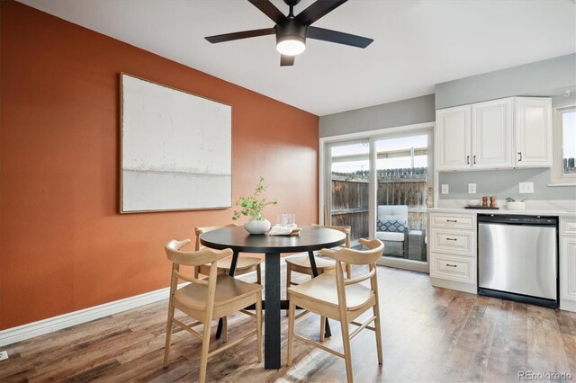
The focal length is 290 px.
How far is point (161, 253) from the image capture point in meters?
3.07

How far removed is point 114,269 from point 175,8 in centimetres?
236

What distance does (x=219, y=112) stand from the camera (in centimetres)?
356

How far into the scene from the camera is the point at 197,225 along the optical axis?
340 cm

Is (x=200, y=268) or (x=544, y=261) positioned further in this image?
(x=544, y=261)

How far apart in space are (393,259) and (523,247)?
1.78m

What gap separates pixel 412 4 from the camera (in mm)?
2174

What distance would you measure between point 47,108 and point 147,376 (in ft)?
7.24

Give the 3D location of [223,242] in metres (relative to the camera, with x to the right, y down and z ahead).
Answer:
(-0.41, 0.33, 1.83)

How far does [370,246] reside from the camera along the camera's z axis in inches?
79.4

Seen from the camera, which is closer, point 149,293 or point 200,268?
point 200,268

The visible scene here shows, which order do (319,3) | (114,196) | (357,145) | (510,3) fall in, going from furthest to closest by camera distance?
(357,145) → (114,196) → (510,3) → (319,3)

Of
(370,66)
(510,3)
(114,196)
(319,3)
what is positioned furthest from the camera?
(370,66)

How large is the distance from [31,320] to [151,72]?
2459 mm

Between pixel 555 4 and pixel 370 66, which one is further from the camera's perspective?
pixel 370 66

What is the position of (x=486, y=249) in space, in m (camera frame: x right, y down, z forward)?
(2.21, 0.65, 3.18)

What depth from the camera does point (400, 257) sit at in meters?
4.48

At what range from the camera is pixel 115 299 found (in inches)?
107

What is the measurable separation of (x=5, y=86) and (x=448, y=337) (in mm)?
3915

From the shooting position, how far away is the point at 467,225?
3.29 meters

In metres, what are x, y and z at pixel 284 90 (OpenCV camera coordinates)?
(-0.04, -1.44, 4.06)

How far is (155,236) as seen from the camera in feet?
9.88

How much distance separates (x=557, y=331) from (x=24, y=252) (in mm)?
4340
